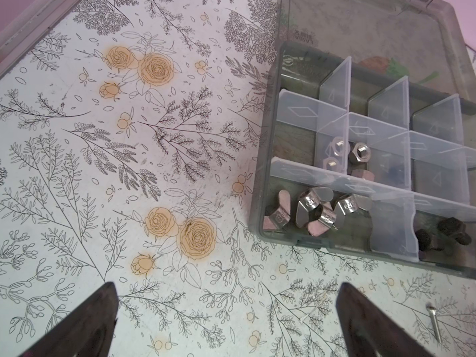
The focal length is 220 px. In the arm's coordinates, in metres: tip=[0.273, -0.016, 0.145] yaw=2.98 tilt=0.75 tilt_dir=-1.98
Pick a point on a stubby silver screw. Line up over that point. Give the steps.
Stubby silver screw: at (432, 309)
Spot straight below the gripper: (200, 254)
Offset right in the picture: about 0.267 m
Offset up in the picture: about -0.062 m
Picture right, in the arm's axes = (cos(yaw), sin(yaw)) = (cos(2.98), sin(2.98)) = (-0.987, 0.161)
Picture up, in the arm's axes = (-sin(yaw), cos(yaw)) = (-0.161, -0.987)
Move = offset right * picture right + offset up * picture up = 0.267 * (-0.987, 0.161) + (-0.062) * (-0.161, -0.987) = (-0.254, 0.104) m
New position = tip + move = (0.273, -0.016) + (-0.254, 0.104) = (0.019, 0.088) m
Distance to move = sqrt((-0.254)^2 + 0.104^2) = 0.274 m
Lined up to begin with (within 0.02 m)? 0.274 >= 0.02, so no
